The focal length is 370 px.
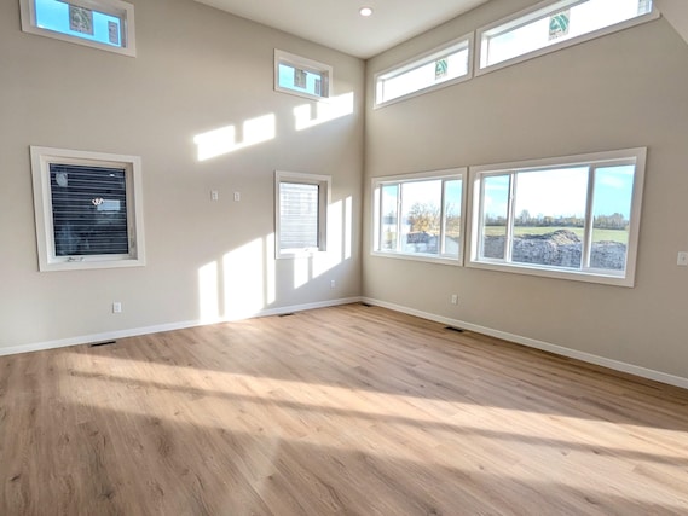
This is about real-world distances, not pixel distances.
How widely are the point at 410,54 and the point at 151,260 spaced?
4720 millimetres

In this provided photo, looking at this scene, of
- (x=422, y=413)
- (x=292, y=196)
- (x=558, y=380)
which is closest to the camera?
(x=422, y=413)

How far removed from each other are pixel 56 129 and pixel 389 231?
4617mm

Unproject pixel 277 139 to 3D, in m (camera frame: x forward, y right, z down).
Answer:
(5.54, -0.99, -1.77)

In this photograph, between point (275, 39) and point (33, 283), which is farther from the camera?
point (275, 39)

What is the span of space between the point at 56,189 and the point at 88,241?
0.65 metres

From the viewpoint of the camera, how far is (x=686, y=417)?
9.14 ft

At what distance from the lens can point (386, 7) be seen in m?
4.69

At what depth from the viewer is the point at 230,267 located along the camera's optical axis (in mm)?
5285

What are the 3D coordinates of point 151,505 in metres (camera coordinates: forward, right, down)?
(1.90, -0.98, 1.26)

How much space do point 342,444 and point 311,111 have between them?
4930mm

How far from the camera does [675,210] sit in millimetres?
3279

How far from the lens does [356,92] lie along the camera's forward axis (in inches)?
249

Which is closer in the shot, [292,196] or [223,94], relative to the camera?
[223,94]

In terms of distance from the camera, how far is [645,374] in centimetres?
350

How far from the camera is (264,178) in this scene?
5472 mm

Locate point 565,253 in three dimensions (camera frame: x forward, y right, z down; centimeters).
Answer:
(411, 248, -5)

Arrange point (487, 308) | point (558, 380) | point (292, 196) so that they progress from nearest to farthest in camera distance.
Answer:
point (558, 380)
point (487, 308)
point (292, 196)

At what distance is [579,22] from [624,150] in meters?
1.49

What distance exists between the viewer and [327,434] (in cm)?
255

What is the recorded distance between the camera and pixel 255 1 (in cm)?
465

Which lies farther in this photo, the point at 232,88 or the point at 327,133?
the point at 327,133

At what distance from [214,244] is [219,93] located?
2.03 meters
